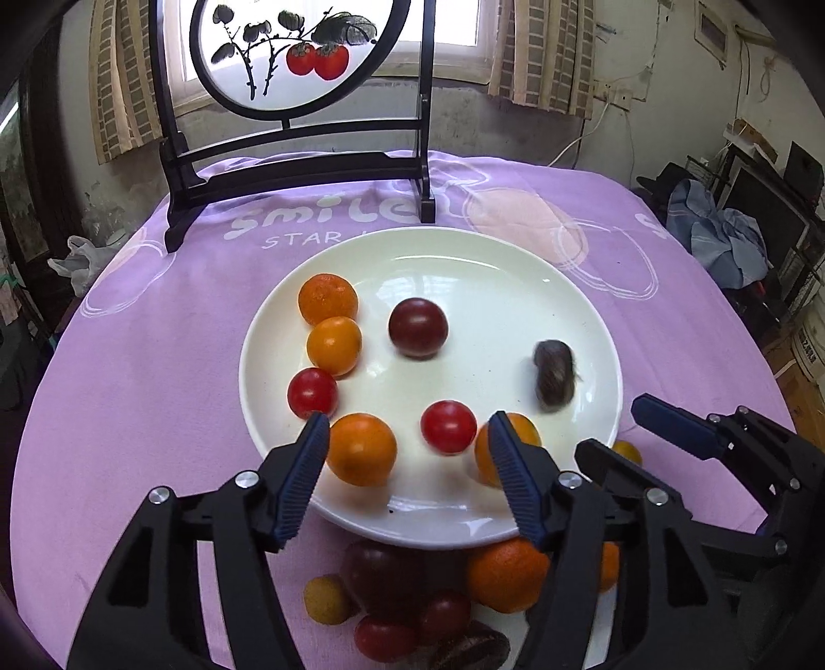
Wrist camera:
Input: Pushing the dark wrinkled fruit at x=551, y=356 rightward: does that bring it nearer the image centre?
A: no
B: yes
Output: A
Input: Passing an item from the spot of the dark wrinkled fruit at x=551, y=356 to the spot of the dark brown fruit at x=419, y=329, which image direction does it move: right or left?
A: left
B: right
Output: A
